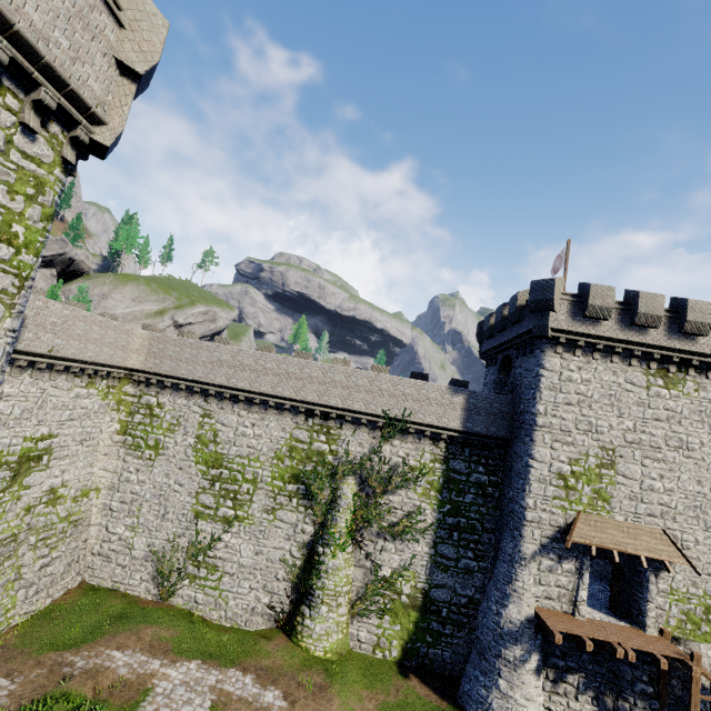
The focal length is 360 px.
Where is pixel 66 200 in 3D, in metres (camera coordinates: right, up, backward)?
(-59.63, 31.93, -73.25)

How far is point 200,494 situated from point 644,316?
90.6 feet

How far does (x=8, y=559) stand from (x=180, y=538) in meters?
7.81

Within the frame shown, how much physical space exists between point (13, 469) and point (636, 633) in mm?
30994

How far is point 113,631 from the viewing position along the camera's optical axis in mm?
17984

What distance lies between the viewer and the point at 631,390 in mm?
19328

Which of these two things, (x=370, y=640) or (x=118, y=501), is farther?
(x=118, y=501)

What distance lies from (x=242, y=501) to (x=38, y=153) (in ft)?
65.1

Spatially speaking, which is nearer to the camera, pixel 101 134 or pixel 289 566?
pixel 101 134

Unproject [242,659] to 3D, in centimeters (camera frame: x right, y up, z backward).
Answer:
(-576, -1553, -1817)

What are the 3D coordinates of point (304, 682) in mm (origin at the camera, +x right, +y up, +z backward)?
(-2493, -16134, -17531)

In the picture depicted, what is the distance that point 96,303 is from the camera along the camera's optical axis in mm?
54875

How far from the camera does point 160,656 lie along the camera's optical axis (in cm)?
1727

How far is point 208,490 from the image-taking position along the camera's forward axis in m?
22.4

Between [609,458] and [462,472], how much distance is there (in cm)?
772

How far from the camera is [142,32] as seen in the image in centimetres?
895

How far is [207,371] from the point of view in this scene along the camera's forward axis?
75.4 ft

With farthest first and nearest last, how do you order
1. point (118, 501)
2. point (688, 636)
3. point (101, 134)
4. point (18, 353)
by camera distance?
point (118, 501) → point (688, 636) → point (18, 353) → point (101, 134)

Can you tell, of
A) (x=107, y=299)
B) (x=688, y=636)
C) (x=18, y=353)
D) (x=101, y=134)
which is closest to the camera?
(x=101, y=134)

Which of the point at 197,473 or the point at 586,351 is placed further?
the point at 197,473

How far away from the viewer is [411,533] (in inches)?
836

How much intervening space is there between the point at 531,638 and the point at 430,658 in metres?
6.37

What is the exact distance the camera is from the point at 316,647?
19578mm
